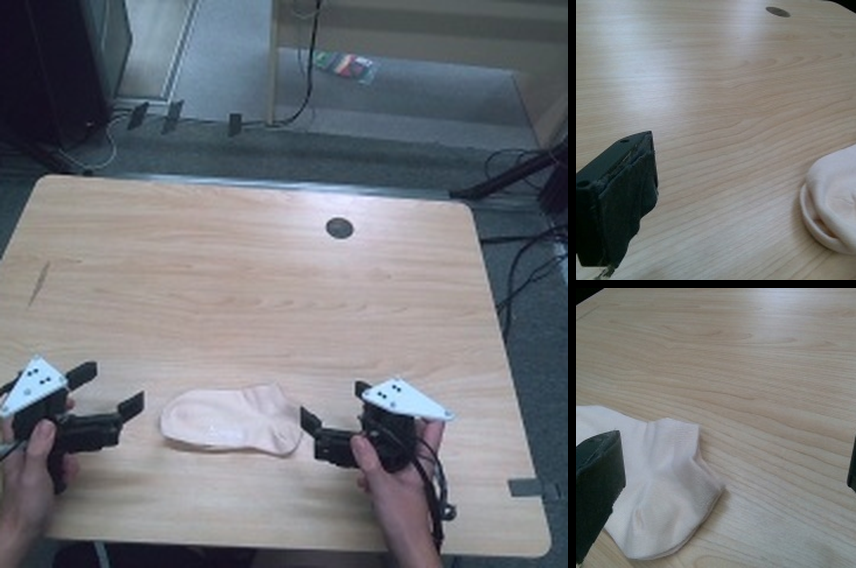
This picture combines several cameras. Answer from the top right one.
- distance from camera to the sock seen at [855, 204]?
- 15.8 cm from the camera.
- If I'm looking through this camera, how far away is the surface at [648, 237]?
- Approximately 14.0 cm.
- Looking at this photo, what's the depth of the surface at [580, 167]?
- Roughly 16.6 cm from the viewpoint.
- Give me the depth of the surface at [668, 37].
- Looks like 31.0 cm.
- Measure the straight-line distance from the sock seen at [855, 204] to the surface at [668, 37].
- The distance is about 26.9 cm.
